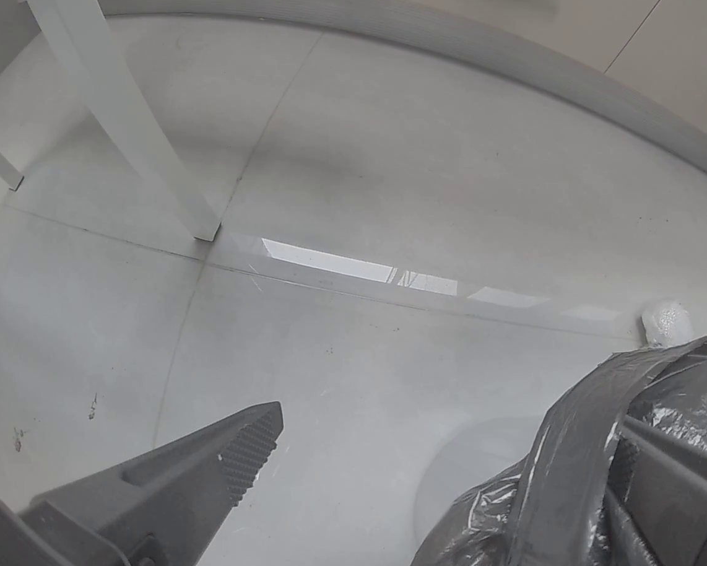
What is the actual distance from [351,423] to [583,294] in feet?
1.050

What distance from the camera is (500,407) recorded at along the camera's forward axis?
0.987 ft

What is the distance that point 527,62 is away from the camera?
1.371 ft

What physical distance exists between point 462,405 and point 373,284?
154mm

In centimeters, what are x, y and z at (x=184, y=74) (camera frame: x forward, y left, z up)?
(43.3, 28.4, 31.7)

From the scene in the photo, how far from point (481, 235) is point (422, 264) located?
8.8 cm

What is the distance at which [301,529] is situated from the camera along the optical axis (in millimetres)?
262

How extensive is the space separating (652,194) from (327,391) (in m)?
0.631

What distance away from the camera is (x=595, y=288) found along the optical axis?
1.134ft

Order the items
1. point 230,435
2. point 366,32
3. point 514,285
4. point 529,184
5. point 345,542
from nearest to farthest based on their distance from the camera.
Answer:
point 230,435, point 345,542, point 514,285, point 529,184, point 366,32

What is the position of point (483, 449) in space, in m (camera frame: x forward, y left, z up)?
(0.286, -0.123, -0.171)

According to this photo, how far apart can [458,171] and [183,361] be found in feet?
1.277

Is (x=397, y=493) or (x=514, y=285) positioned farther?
(x=514, y=285)

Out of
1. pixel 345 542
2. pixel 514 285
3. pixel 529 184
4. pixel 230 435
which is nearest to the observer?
pixel 230 435

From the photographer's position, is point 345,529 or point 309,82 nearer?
point 345,529

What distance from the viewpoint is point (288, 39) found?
467mm

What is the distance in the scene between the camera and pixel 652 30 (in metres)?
0.243

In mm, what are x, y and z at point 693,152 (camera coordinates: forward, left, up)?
(420, -739, 285)

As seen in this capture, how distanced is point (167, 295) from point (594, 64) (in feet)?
2.183

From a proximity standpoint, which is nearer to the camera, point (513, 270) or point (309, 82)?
point (513, 270)

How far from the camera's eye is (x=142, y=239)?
34.6 centimetres

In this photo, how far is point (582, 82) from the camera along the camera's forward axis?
403 mm

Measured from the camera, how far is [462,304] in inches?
13.19
